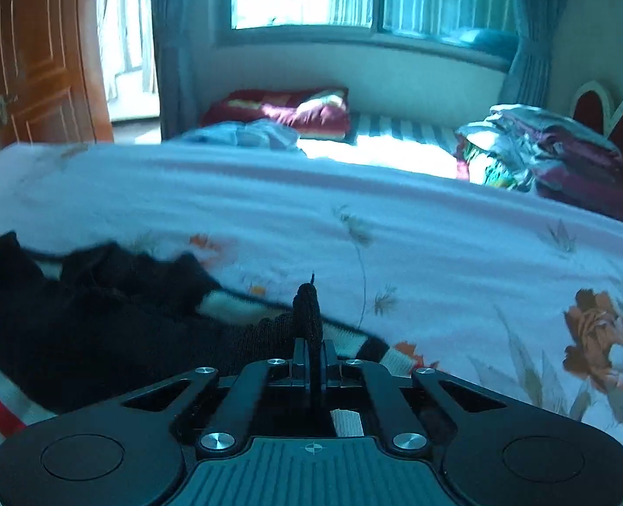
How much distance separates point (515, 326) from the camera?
0.674 ft

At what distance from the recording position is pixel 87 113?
75.32 inches

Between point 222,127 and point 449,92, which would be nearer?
point 222,127

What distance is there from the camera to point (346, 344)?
0.191 metres

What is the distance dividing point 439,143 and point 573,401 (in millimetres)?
1367

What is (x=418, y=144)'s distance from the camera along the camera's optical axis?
4.210 ft

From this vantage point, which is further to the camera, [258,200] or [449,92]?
[449,92]

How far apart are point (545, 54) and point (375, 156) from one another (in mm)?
1149

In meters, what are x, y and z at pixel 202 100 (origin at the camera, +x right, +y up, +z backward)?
(-0.645, 0.911, -1.722)

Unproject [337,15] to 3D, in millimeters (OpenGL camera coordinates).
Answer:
(141, 1320, -1455)

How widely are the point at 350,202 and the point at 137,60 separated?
13.832ft

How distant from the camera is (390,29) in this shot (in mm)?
1425

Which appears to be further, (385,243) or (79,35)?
(79,35)

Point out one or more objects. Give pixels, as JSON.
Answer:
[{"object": "wooden door", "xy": [47, 53]}]

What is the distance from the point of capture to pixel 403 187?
1.124 ft

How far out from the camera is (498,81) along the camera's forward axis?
1.345 meters

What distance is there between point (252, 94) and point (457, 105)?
107.0 cm

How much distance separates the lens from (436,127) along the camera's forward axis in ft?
4.957
